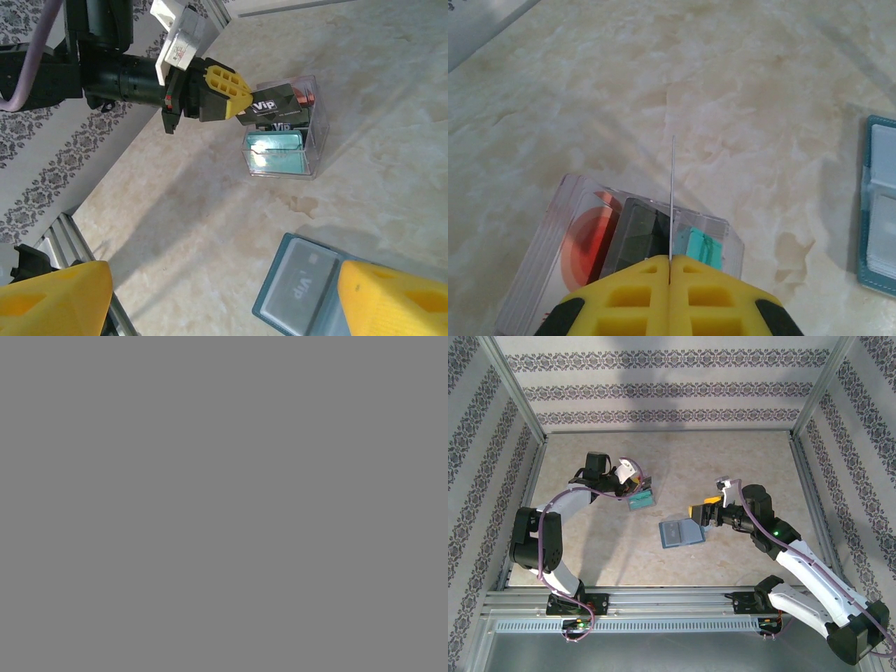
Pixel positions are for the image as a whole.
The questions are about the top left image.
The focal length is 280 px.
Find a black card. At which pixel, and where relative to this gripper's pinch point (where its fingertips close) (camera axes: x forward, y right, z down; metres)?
[271,105], offset (0.243, 0.057, -0.115)

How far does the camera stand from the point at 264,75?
1.858 feet

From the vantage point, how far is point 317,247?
31.3 cm

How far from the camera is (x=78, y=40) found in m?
0.282

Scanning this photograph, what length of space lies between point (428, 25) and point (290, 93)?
0.280 m

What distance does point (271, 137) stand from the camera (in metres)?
0.387

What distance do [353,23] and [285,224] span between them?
40.4 cm

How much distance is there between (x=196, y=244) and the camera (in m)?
0.423

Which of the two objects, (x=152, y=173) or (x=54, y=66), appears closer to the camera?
(x=54, y=66)

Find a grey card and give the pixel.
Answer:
(301, 290)

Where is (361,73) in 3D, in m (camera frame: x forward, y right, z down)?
(0.430, 0.215, -0.154)

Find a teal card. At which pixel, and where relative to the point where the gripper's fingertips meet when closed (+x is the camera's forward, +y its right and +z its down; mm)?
(278, 157), offset (297, 76, -54)

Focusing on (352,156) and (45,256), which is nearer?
(352,156)

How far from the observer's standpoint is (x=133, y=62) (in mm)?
307

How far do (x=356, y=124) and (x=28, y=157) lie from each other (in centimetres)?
69.5

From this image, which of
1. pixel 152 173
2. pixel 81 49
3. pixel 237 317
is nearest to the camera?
pixel 81 49

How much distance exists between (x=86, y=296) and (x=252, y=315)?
0.936ft

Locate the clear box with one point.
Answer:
(316,137)

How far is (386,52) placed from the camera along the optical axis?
42.4 centimetres

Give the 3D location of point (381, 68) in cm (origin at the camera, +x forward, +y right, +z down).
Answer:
(41.4, 23.8, -15.6)

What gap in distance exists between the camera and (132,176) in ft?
2.070
